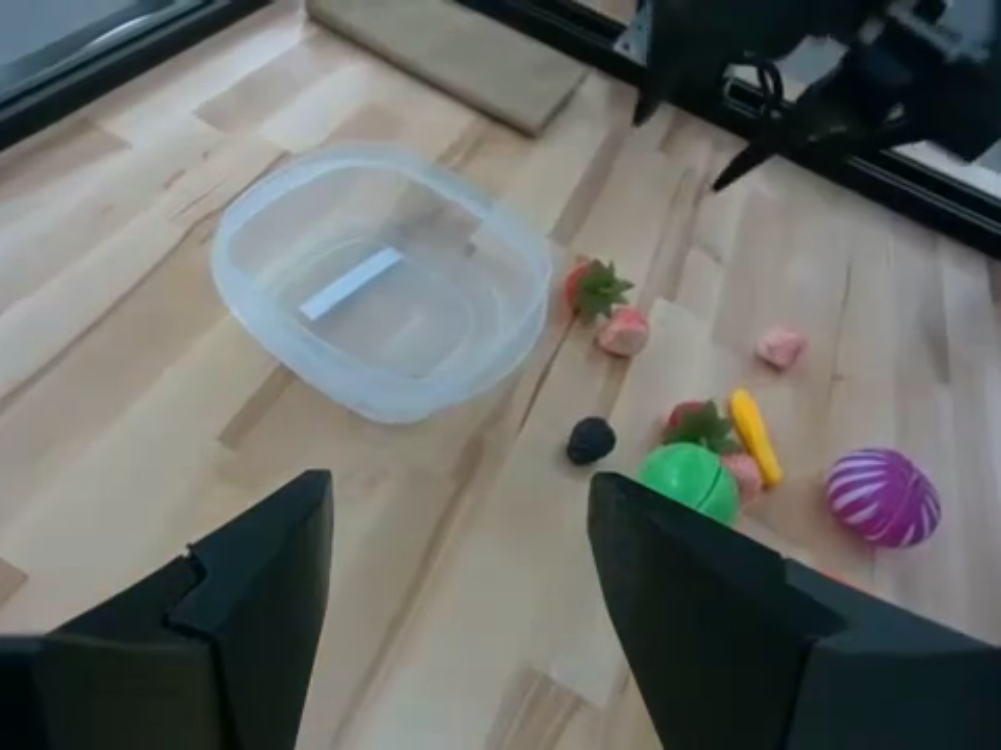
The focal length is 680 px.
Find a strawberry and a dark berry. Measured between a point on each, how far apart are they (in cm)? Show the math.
Strawberry: at (593, 288), depth ≈ 42.8 cm
Dark berry: at (593, 434), depth ≈ 36.0 cm
Difference in the image plane ≈ 8.9 cm
Depth difference = 42.8 - 36.0 = 6.8 cm
Straight-line distance = √(difference in the image plane² + depth difference²) = √(8.9² + 6.8²) = 11.2 cm
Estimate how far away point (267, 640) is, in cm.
7.1
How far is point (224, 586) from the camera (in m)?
0.07
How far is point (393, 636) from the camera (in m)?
0.29
